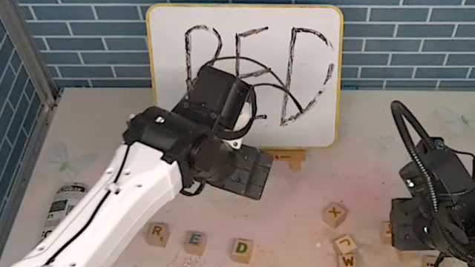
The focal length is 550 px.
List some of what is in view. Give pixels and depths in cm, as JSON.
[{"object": "wooden block letter X", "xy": [333, 214], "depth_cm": 99.9}]
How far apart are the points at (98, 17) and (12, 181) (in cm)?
38.4
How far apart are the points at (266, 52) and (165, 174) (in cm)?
49.5
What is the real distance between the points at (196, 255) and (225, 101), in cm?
42.8
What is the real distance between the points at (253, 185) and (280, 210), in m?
0.30
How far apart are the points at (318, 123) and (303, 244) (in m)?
0.23
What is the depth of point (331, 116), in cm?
104.0
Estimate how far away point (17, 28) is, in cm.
110.9
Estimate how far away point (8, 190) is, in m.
1.11
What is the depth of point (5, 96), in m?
1.11
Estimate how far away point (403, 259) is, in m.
0.96
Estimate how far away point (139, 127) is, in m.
0.56
